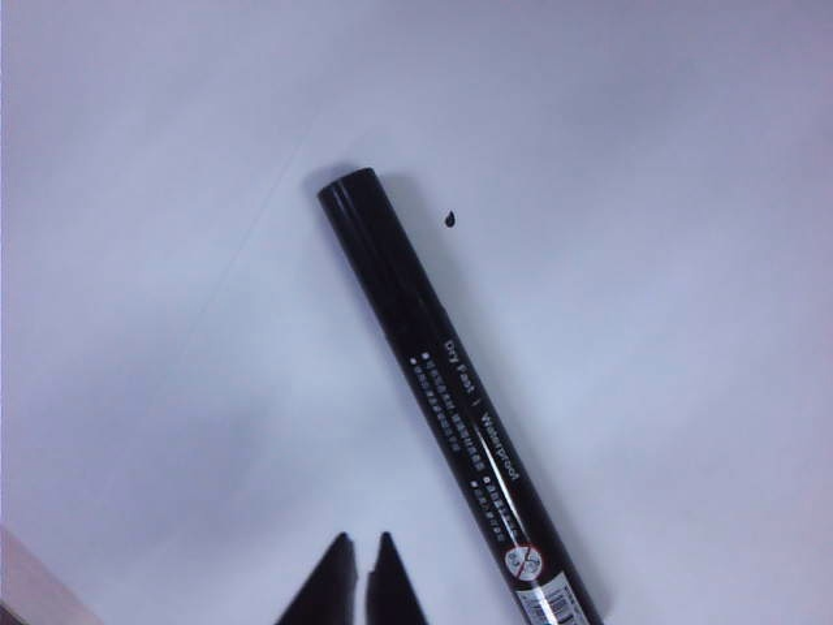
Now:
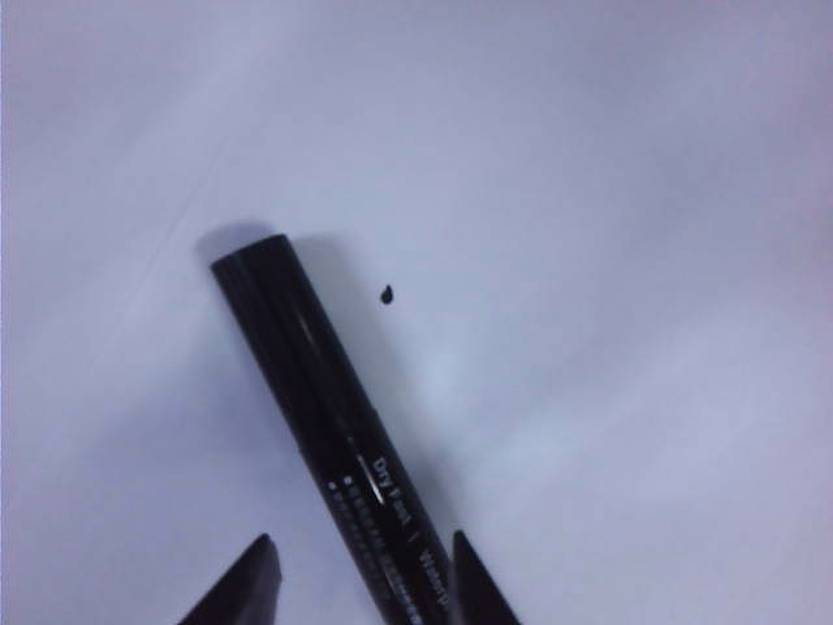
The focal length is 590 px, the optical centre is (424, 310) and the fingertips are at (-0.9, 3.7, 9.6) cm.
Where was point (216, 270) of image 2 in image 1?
[323, 194]
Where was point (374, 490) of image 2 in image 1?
[445, 364]
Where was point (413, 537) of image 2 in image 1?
[475, 402]
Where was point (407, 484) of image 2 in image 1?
[470, 364]
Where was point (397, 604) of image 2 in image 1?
[465, 455]
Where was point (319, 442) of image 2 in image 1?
[401, 328]
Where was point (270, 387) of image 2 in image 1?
[362, 284]
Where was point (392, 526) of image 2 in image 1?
[460, 393]
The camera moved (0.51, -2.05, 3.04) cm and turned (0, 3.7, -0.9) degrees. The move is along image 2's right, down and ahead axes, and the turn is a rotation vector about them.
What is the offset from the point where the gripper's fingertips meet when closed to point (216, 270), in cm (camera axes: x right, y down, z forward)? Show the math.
Same point in image 1: (323, 194)
Lens distortion: small
Corrected for the turn = (323, 194) rotated by (0, -3.7, 0.9) degrees = (285, 191)
Shift in y = 191 - 270 = -79 px
Pixels from centre = 191 - 310 = -119 px
Depth = (focal length * move down - pixels from centre * move ahead) / shift = (590 * (-2.05) - (-119) * 3.04) / (-79) = (-1209.5 - (-361.76)) / (-79) = -847.74 / (-79) = 10.7 cm
Right of the camera = (x - centre x) * depth / focal length = (216 - 424) * 10.7 / 590 = -3.8 cm
Down from the camera = (y - centre y) * depth / focal length = (270 - 310) * 10.7 / 590 = -0.7 cm
From the fingertips = (right, down, depth) - fingertips = (-3.8, -0.7, 10.7) - (-0.9, 3.7, 9.6) = (-2.9, -4.4, 1.1) cm
Would the fingertips close on that exact spot? no
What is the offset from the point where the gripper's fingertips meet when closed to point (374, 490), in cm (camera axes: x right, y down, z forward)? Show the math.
Same point in image 1: (445, 364)
Lens distortion: small
Corrected for the turn = (445, 364) rotated by (0, -3.7, 0.9) degrees = (406, 364)
Shift in y = 364 - 490 = -126 px
Pixels from centre = 364 - 310 = 54 px
Depth = (focal length * move down - pixels from centre * move ahead) / shift = (590 * (-2.05) - 54 * 3.04) / (-126) = (-1209.5 - 164.16) / (-126) = -1373.66 / (-126) = 10.9 cm
Right of the camera = (x - centre x) * depth / focal length = (374 - 424) * 10.9 / 590 = -0.9 cm
Down from the camera = (y - centre y) * depth / focal length = (490 - 310) * 10.9 / 590 = 3.3 cm
From the fingertips = (right, down, depth) - fingertips = (-0.9, 3.3, 10.9) - (-0.9, 3.7, 9.6) = (0.0, -0.4, 1.3) cm
Would the fingertips close on that exact spot? maybe
